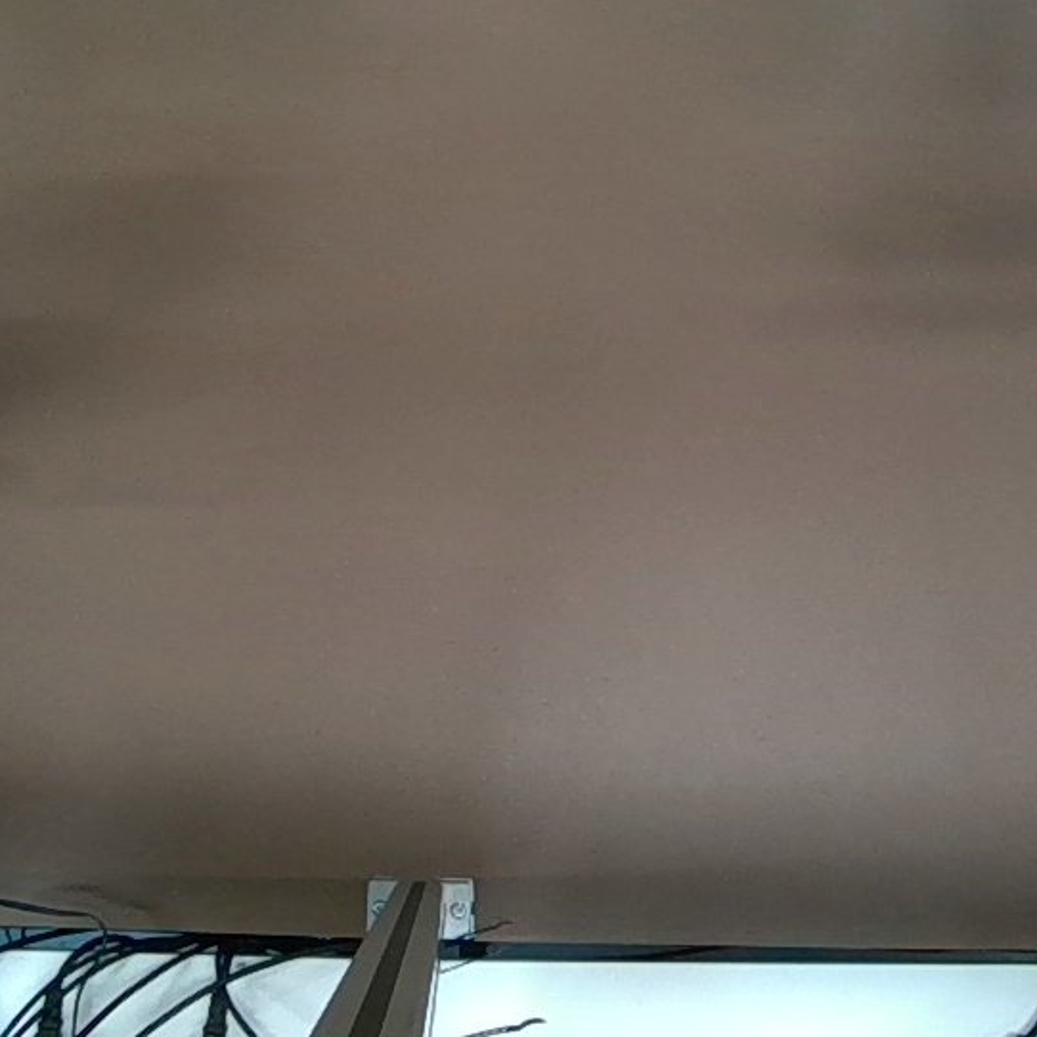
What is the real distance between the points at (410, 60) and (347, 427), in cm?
36.7
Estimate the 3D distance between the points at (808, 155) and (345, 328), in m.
0.461
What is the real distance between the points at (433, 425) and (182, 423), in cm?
21.8
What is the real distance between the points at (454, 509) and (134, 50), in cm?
54.1
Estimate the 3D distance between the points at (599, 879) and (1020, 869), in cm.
32.7
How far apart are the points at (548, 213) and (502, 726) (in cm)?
45.4
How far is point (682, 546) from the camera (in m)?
1.050
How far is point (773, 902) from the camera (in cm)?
96.3
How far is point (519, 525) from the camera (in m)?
1.056
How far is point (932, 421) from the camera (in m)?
1.084
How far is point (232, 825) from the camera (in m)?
0.978
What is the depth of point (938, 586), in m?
1.036
